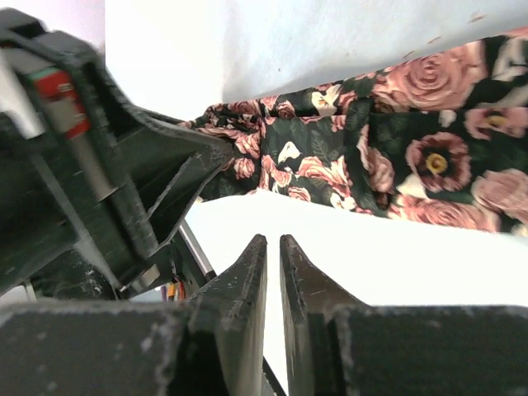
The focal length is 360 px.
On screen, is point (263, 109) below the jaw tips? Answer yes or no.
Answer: no
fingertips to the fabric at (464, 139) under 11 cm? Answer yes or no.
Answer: yes
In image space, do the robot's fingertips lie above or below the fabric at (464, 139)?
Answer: below
